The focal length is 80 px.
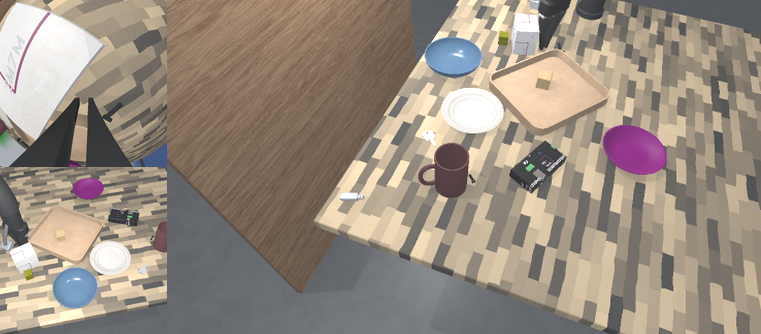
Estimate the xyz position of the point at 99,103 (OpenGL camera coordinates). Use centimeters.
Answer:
(2.6, -3.2, -11.9)

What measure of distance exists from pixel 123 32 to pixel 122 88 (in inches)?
3.39

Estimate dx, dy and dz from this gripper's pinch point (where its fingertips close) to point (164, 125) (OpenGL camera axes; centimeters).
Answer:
(29.7, -13.9, -2.6)

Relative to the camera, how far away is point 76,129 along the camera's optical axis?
0.14 metres

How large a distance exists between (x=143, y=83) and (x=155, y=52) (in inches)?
2.49

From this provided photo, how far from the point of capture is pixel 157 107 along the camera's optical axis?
114mm

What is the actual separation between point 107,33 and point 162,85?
0.488 feet

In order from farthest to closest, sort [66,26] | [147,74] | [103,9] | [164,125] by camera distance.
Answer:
[164,125] > [147,74] > [103,9] > [66,26]

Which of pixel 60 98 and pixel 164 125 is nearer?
pixel 60 98

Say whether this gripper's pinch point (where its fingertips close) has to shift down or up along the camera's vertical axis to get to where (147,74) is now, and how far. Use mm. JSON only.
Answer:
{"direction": "up", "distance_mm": 42}

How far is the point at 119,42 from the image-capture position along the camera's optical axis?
0.09 m

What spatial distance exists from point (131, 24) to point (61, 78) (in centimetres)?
12.7

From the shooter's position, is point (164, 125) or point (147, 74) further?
point (164, 125)

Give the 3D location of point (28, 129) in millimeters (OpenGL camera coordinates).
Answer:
(-43, -34, -41)

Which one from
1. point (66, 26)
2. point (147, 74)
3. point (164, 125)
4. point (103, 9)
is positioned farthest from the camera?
point (164, 125)

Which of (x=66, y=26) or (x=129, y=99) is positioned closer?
(x=66, y=26)

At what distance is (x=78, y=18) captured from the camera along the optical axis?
0.266 feet

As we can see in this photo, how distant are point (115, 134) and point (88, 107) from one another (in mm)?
135

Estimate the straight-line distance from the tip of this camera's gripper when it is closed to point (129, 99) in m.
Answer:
0.08

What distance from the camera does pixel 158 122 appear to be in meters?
0.13

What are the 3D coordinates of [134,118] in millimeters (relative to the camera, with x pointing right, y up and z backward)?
(107, -76, -126)

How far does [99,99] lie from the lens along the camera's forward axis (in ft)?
0.38

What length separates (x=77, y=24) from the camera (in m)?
0.09

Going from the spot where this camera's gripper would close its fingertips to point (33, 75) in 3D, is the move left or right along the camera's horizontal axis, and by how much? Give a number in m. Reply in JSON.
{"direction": "left", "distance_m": 0.021}

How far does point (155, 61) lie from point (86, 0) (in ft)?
0.50

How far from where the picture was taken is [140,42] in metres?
0.08

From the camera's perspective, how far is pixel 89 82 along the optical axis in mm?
109
